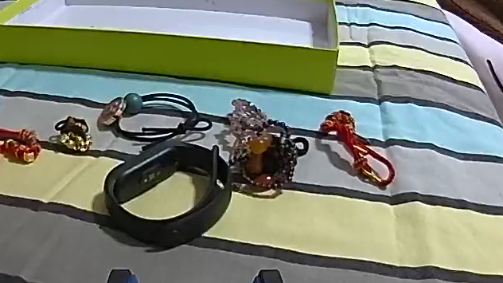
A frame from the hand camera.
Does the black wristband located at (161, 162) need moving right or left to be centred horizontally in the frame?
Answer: right
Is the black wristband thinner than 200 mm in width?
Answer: Yes
